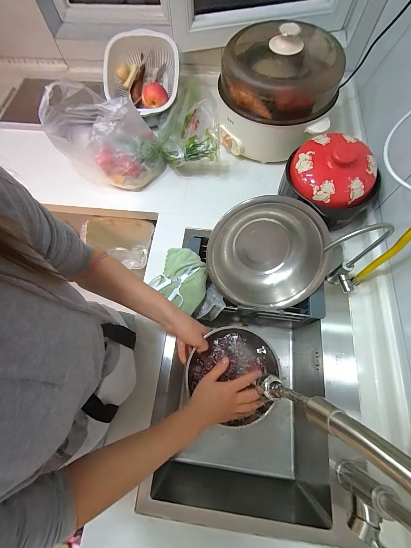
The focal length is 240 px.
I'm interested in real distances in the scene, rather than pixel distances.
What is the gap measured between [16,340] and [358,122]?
3.924 ft

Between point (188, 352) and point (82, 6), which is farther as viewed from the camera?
point (82, 6)

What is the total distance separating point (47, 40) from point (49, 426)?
1.23 m

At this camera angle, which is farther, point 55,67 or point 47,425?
point 55,67

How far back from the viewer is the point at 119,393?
0.45m

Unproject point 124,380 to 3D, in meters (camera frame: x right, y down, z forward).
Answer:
(-0.157, 0.207, 0.465)

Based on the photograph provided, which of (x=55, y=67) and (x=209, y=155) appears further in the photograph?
(x=55, y=67)

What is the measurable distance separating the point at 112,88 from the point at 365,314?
1114 millimetres

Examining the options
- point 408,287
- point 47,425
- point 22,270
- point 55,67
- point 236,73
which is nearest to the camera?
point 22,270

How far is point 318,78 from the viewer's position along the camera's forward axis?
610mm

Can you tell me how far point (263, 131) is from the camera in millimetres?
675

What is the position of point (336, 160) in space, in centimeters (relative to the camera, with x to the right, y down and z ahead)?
(30.9, -26.9, 56.7)

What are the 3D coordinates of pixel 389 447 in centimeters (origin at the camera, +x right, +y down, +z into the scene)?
(15.3, 14.4, 19.9)

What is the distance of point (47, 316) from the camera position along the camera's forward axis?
0.841ft

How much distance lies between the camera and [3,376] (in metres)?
0.22

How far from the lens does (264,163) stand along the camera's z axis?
2.604 feet

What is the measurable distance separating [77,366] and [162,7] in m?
1.15

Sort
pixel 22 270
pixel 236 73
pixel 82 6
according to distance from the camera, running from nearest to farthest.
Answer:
pixel 22 270 < pixel 236 73 < pixel 82 6

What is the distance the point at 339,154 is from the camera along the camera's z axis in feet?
1.84

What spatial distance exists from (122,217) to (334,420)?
77.5 cm

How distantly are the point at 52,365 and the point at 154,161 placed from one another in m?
0.65

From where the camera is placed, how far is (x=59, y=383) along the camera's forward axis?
260 millimetres

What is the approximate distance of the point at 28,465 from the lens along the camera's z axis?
0.779ft
